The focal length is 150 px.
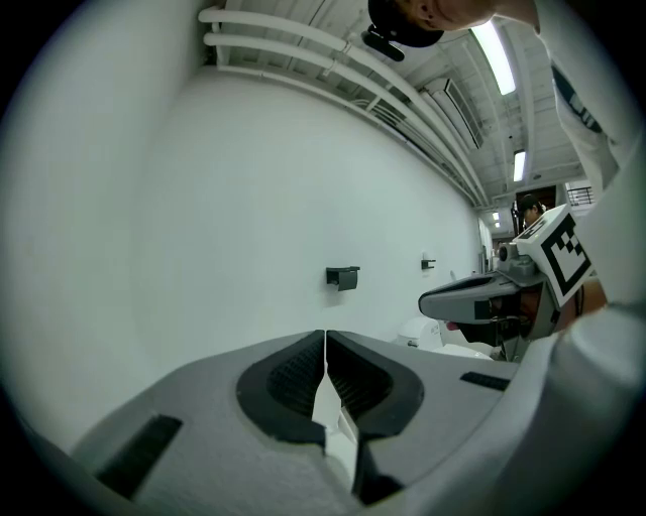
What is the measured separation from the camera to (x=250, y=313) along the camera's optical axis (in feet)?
2.207

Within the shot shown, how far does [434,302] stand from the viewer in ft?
0.465

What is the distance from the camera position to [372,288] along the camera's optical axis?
1.051 metres

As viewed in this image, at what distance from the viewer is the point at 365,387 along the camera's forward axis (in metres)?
0.062

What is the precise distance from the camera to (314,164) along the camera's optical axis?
2.921ft

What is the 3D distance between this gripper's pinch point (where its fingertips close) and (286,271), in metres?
0.691

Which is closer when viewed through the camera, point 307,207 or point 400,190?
point 307,207

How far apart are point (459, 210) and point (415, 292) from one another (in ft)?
8.240

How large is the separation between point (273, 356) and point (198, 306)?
75.5 cm

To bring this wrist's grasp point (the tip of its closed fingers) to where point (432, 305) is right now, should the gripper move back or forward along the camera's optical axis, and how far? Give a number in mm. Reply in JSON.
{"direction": "forward", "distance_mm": 34}

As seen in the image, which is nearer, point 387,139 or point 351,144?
point 351,144

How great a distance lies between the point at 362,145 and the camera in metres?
1.129

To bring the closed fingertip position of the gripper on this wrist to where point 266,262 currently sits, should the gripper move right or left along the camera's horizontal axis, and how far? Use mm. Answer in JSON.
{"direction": "left", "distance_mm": 284}

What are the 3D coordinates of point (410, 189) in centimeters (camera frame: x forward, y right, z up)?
(142.1, 93.2, 70.5)

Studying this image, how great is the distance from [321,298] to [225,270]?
52.6 cm

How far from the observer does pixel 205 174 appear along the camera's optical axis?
1.959 ft

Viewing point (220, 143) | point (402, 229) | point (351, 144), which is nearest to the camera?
point (220, 143)

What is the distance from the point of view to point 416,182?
4.968 ft

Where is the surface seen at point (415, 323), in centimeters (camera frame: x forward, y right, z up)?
(96.8, 68.1, -49.6)

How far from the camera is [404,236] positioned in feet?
4.201

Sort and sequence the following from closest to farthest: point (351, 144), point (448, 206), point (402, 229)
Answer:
point (351, 144), point (402, 229), point (448, 206)

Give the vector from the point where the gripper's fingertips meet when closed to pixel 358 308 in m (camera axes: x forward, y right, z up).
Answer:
(0.871, 0.235, -0.306)

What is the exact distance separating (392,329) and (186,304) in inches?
55.05

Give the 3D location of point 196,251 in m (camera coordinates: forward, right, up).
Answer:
(0.575, -0.573, 0.020)

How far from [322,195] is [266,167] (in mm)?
362

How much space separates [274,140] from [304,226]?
57.4cm

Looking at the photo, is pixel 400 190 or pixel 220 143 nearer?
pixel 220 143
